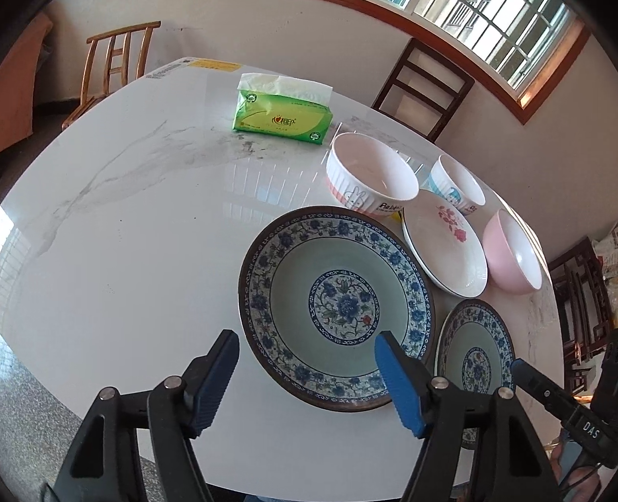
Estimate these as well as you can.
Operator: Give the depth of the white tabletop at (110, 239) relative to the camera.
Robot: Roughly 17.6 cm from the viewpoint.
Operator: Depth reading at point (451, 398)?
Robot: Its depth is about 6.0 cm.
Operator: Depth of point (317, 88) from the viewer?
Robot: 30.2 cm or so.
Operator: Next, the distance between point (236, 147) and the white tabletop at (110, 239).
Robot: That's roughly 19.6 cm.
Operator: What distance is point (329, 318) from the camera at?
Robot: It's 21.0 cm away.
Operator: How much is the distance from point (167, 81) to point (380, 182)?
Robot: Close to 47.8 cm.
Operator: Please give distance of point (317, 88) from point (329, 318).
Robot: ~31.3 cm
